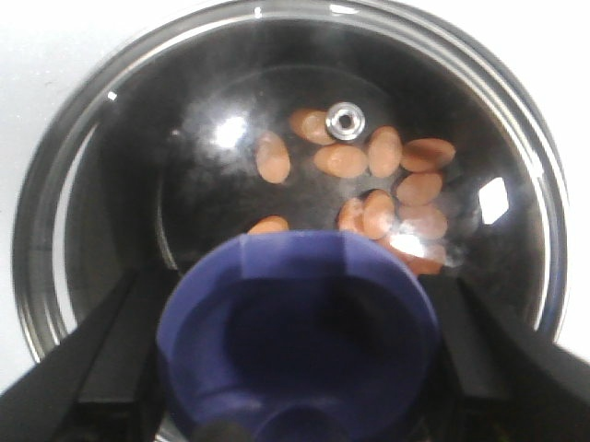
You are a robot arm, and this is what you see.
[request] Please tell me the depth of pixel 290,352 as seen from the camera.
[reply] Approximately 89 mm.
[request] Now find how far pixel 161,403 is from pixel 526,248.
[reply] That's roughly 132 mm.
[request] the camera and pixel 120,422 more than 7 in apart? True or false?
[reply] False
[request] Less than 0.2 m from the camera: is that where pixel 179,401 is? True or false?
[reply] True
